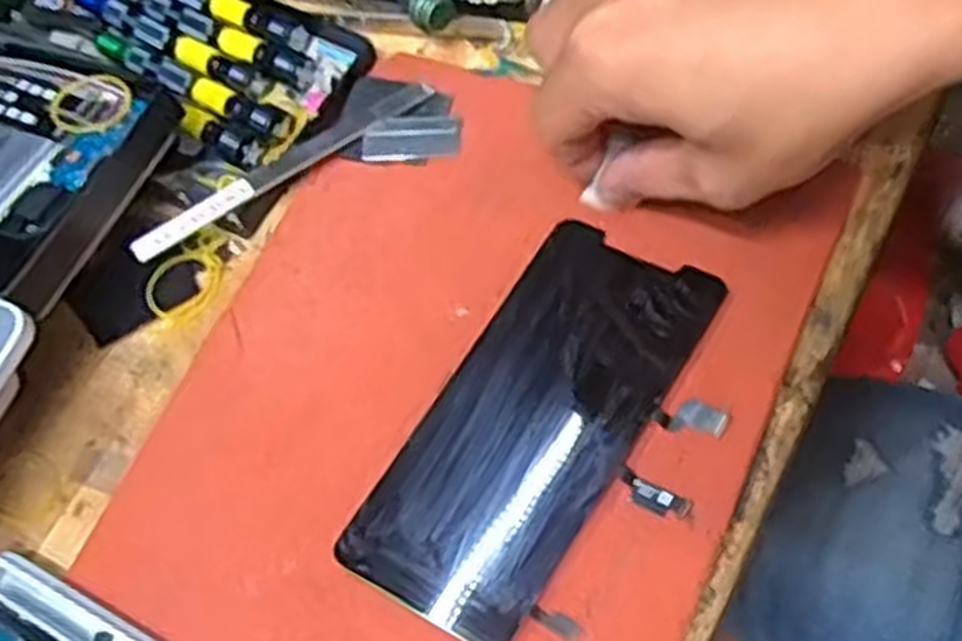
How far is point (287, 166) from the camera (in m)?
0.390
